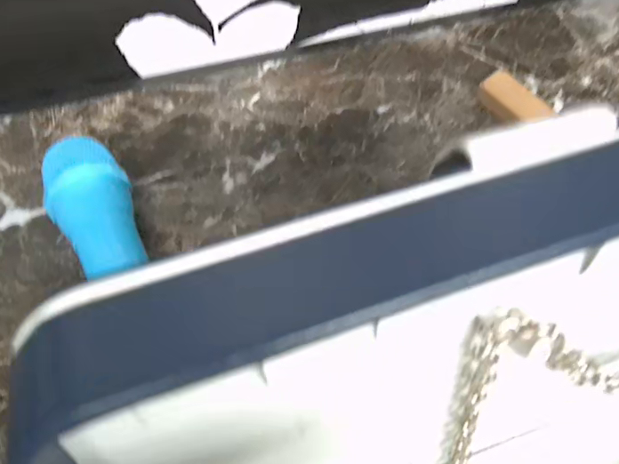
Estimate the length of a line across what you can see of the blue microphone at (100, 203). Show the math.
Physical span ≈ 4.7 cm
Edges: (48, 215), (131, 197)
Apparent span = √((131 - 48)² + (215 - 197)²) = 85 px
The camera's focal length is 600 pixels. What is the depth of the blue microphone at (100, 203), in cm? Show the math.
Distance from the camera = focal length × physical span / apparent span = 600 × 4.7 / 85 = 33.2 cm
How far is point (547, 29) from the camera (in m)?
0.48
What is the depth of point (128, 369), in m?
0.10
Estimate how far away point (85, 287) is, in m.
0.11
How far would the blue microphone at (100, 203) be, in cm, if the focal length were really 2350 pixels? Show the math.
Distance from the camera = focal length × physical span / apparent span = 2350 × 4.7 / 85 = 129.9 cm
